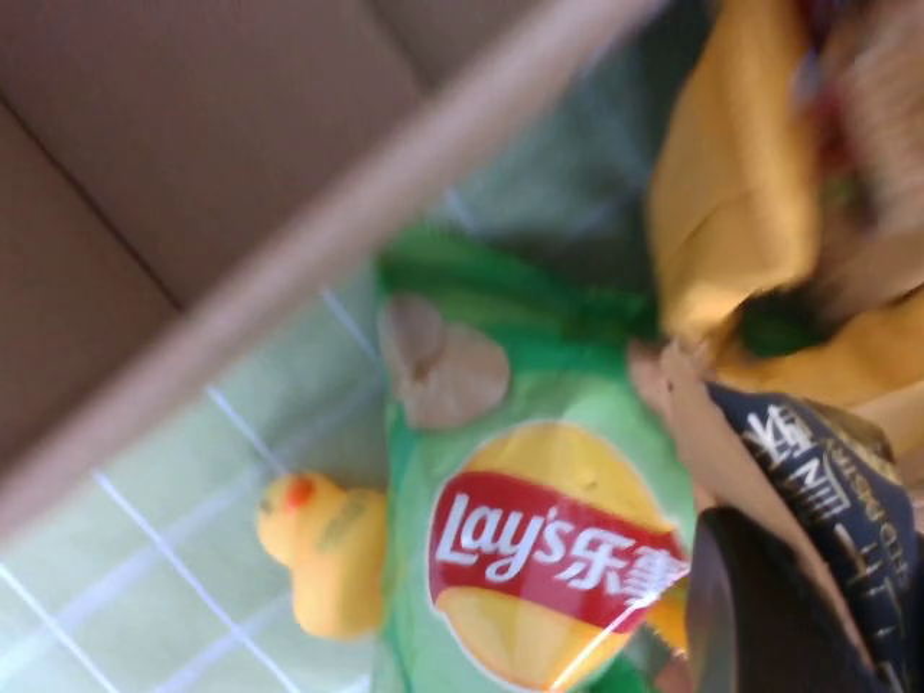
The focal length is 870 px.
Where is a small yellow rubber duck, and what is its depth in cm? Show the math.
Position in the image: (325, 556)
Endpoints: (316, 634), (324, 476)
Span in the image = sqrt((324 - 316)^2 + (634 - 476)^2) = 158 px
True span: about 4.7 cm
Depth = focal length * true span / span in the image = 870 * 4.7 / 158 = 25.9 cm
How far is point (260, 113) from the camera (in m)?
0.25
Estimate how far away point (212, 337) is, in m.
0.13
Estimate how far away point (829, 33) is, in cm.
18.7
